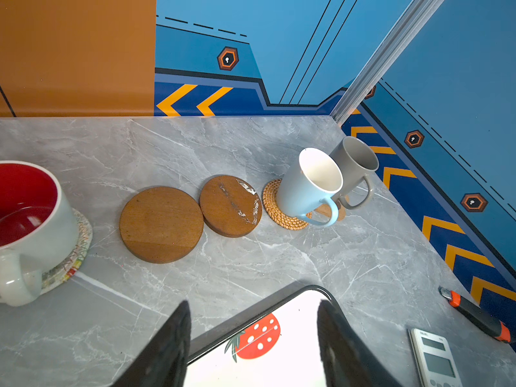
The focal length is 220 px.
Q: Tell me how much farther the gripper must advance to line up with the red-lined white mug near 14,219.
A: The approach-axis offset between the TCP and the red-lined white mug near 14,219 is 5.6 inches.
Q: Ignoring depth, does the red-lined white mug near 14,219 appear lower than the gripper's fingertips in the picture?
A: No.
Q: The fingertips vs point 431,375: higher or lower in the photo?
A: In the photo, the fingertips appear higher than point 431,375.
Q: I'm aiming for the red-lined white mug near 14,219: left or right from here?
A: With the gripper as reference, the red-lined white mug near 14,219 sits to the left.
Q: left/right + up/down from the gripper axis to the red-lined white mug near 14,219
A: To center the red-lined white mug near 14,219 on the tool axis, the gripper moves 10.4 inches left and 1.8 inches down.
